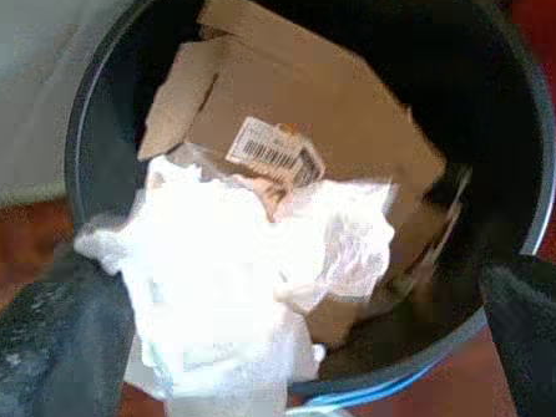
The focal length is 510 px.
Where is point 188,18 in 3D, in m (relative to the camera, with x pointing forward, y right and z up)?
(0.352, -0.061, 0.129)

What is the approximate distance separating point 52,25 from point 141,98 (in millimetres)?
71

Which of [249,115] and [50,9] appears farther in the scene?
[249,115]

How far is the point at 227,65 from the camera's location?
38.8 cm

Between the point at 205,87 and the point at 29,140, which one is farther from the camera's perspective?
the point at 29,140

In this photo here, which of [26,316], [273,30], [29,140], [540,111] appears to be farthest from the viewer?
[29,140]

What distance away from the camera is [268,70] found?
39.6 centimetres

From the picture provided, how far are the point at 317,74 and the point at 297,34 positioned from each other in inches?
1.39

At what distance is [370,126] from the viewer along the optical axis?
1.280 feet

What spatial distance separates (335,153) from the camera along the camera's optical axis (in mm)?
418

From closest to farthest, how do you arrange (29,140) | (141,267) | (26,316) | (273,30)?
(26,316)
(141,267)
(273,30)
(29,140)

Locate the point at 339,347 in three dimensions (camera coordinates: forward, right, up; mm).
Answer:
(364, 45, -103)

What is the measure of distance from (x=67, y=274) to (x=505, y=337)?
77 mm

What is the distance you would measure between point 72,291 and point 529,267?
0.074 m

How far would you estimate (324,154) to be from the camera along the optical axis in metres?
0.428

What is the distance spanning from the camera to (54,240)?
623 millimetres

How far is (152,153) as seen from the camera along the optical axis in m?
0.399

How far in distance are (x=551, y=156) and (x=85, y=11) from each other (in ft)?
0.996

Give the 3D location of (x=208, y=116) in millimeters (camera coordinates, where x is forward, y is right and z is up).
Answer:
(417, -56, 74)

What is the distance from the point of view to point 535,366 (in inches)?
3.18

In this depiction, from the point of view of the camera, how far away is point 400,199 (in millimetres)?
374

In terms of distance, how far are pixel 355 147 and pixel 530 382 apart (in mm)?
329
